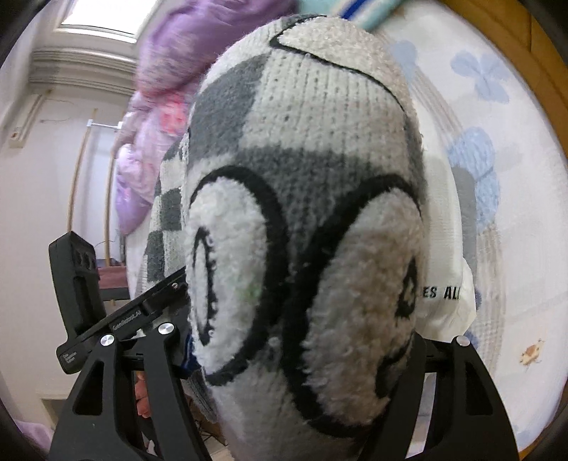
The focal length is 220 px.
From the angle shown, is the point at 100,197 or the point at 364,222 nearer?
the point at 364,222

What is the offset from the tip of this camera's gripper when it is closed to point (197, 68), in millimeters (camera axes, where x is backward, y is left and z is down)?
(-172, 162, -340)

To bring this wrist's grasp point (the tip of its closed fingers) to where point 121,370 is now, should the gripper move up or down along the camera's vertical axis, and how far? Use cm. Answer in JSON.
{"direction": "down", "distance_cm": 2.1}

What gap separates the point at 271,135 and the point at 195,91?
0.413 meters

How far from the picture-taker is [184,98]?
13.72 inches

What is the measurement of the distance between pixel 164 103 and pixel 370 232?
1.713ft

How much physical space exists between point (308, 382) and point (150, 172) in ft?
2.478

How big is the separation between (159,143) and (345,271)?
55.9 centimetres

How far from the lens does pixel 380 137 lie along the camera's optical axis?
0.052 meters

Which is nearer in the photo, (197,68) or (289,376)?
(289,376)

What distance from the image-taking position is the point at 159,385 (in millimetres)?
49

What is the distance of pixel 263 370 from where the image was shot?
4.9 cm

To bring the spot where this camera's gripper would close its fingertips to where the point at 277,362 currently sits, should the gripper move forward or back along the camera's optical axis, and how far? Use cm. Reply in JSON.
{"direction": "back", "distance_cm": 8.1}

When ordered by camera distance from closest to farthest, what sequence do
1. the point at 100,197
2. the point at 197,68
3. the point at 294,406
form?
the point at 294,406
the point at 197,68
the point at 100,197

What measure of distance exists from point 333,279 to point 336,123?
0.039 meters

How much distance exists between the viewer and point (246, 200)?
0.051m

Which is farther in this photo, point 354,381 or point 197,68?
point 197,68

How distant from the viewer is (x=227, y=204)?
52 millimetres

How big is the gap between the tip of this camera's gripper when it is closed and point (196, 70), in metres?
0.417

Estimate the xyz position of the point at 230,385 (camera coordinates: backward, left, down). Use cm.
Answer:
(-5.1, 1.6, 4.5)

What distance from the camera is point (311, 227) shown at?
49 mm

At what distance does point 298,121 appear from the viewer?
0.050 meters

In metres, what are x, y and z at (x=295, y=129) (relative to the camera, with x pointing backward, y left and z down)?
(-0.050, -0.003, -0.025)

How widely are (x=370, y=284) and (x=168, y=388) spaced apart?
0.228ft

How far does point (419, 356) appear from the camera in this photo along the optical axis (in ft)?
0.197

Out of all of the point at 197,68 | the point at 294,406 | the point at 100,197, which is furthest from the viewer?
the point at 100,197

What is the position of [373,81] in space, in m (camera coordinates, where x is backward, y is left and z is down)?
(-0.051, -0.027, -0.046)
